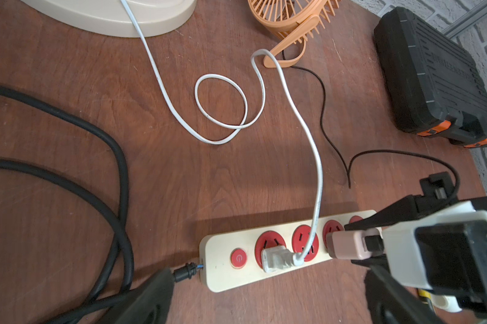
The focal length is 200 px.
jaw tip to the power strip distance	106 mm.
